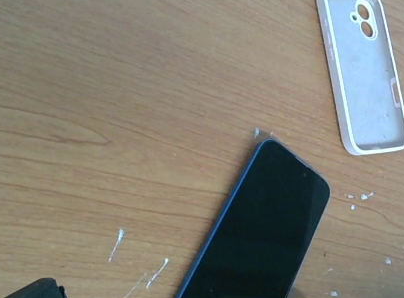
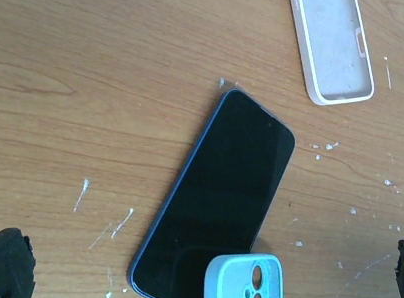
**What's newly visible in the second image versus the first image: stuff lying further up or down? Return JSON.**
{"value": "down"}

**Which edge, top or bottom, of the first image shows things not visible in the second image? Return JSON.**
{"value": "top"}

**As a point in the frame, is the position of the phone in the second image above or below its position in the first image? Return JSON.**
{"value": "above"}

